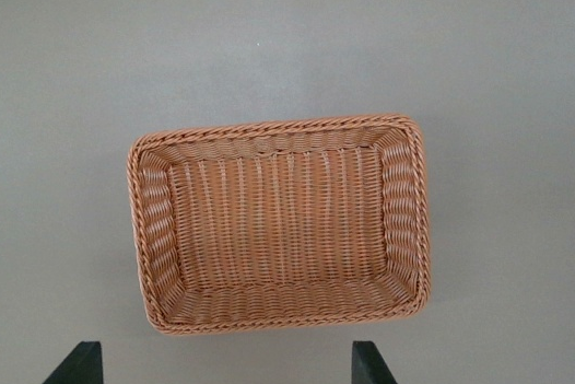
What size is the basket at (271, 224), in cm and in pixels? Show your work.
Real size ~ 34.0 cm
Opposite edges: (135, 235), (426, 214)
Apparent size = sqrt((426 - 135)**2 + (235 - 214)**2) = 292 px
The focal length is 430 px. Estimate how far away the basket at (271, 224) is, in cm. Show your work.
Depth = focal length * real size / apparent size = 430 * 34.0 / 292 = 50.1 cm
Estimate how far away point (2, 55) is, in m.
0.539
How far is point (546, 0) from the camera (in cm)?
52.6
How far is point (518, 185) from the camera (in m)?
0.552
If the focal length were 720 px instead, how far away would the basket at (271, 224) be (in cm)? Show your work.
Depth = focal length * real size / apparent size = 720 * 34.0 / 292 = 83.8 cm
